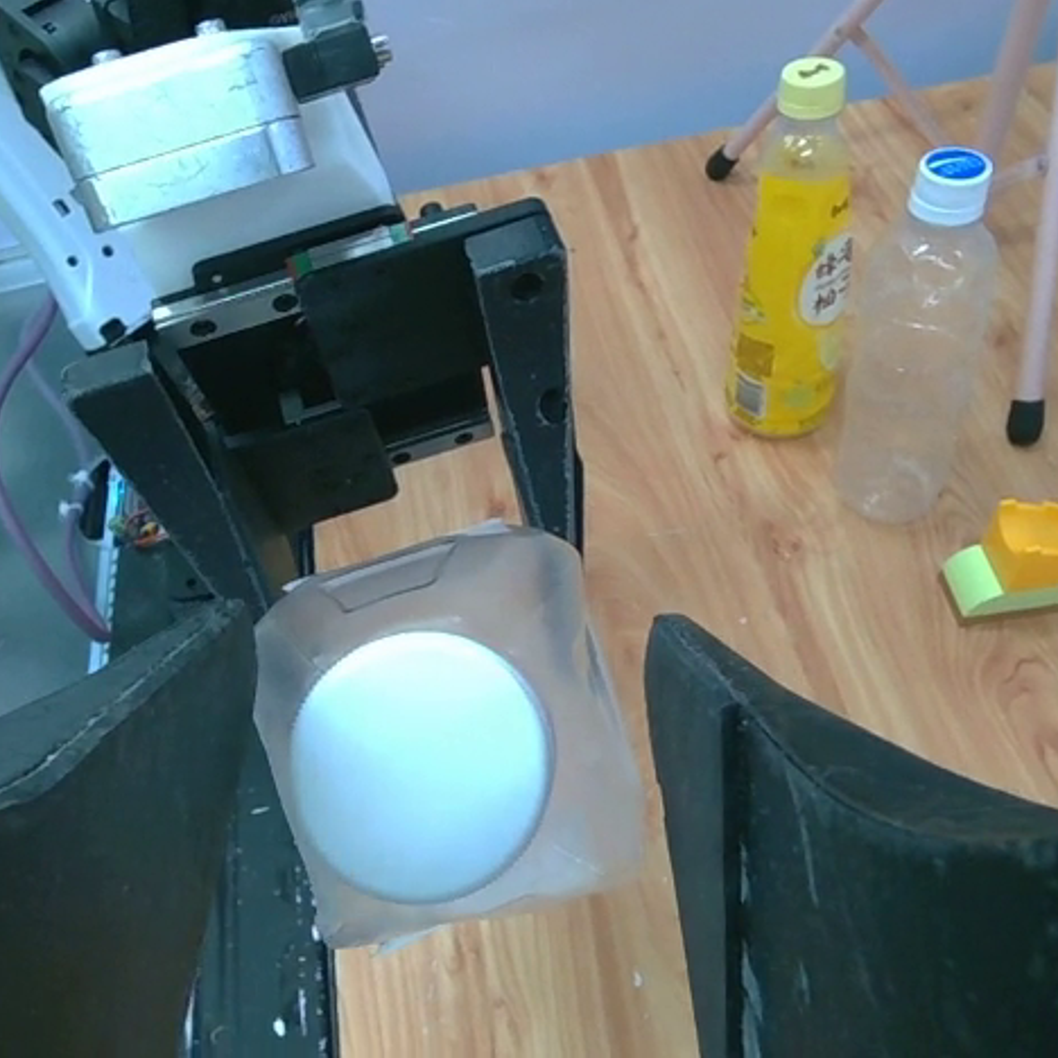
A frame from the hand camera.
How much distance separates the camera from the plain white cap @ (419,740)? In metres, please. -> It's 0.136 metres away.
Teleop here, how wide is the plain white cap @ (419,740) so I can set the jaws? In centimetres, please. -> Somewhere near 3.7 centimetres.
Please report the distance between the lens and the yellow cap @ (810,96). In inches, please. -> About 17.7 inches from the camera.
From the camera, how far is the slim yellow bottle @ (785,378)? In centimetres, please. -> About 55.9 centimetres.
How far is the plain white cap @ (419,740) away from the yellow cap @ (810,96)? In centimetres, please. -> It comes to 41.8 centimetres.
